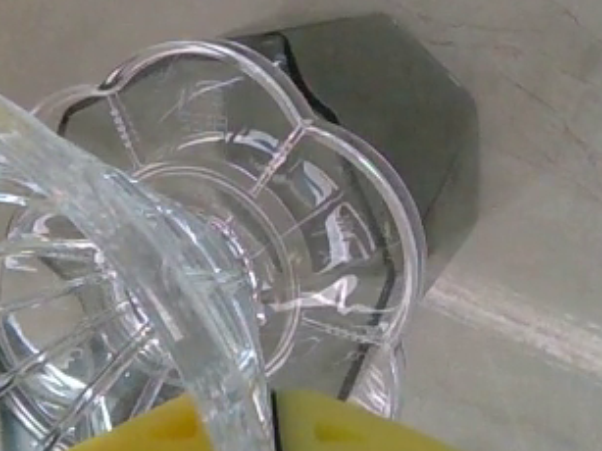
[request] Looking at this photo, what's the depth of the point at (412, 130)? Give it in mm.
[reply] 235 mm, roughly.
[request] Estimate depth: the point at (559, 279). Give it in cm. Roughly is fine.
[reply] I'd say 24 cm.
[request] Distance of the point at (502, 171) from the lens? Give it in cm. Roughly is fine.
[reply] Roughly 23 cm from the viewpoint.
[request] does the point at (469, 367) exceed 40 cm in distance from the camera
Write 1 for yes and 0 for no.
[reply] 0
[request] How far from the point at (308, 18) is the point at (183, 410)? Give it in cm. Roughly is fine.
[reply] They're about 17 cm apart.
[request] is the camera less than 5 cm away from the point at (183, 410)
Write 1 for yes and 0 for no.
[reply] 0
